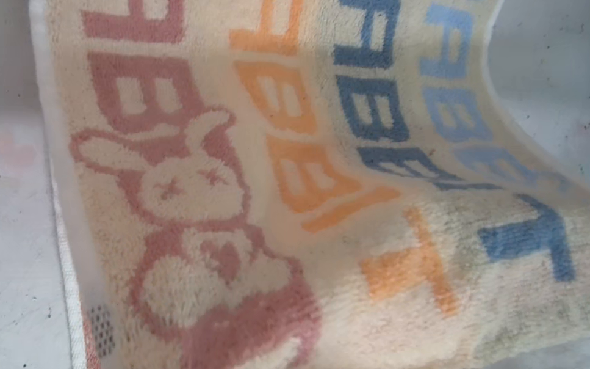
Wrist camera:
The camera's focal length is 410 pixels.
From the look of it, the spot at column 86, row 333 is 6.6 inches from the camera.
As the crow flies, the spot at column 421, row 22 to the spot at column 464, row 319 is 6.3 inches.
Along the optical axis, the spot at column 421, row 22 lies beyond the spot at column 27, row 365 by 3.8 inches.
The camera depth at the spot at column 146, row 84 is 5.9 inches.
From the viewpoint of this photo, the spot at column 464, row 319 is 5.8 inches away.
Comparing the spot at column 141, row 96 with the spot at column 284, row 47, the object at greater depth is the spot at column 284, row 47.
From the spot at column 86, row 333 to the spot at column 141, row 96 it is 4.1 inches.
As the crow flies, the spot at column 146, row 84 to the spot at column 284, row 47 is 2.9 inches.
